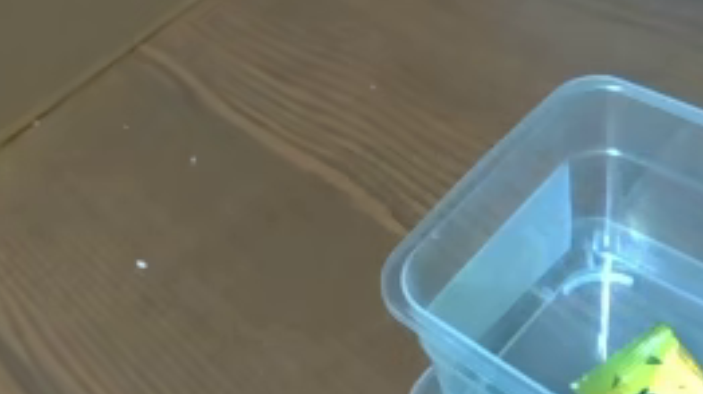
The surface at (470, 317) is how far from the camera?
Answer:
14 in
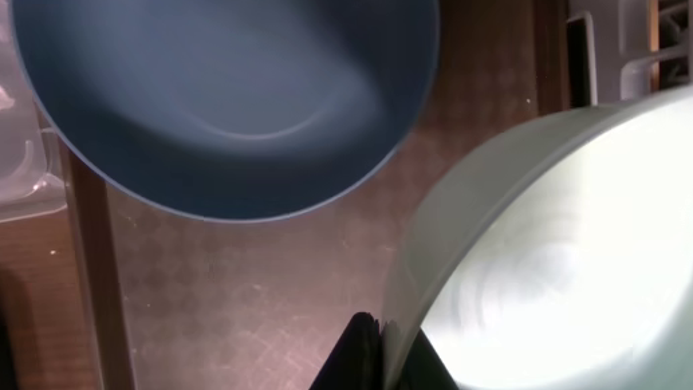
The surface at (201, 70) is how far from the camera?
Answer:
10 in
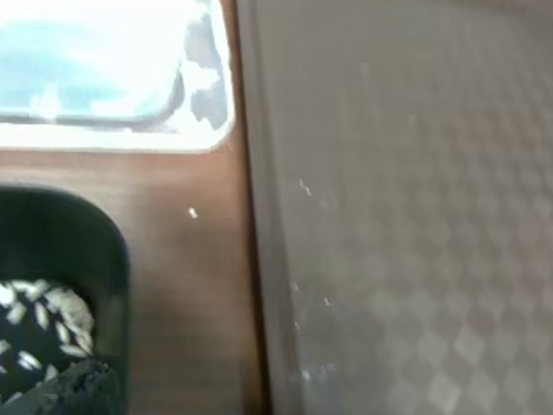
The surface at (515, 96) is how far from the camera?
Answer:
12 in
